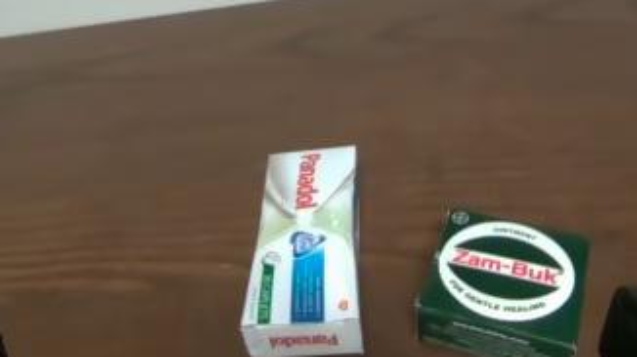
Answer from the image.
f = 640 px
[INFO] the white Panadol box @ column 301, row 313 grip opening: 5 cm.
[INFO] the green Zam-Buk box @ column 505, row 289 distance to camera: 26 cm.
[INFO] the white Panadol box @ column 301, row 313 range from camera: 27 cm.
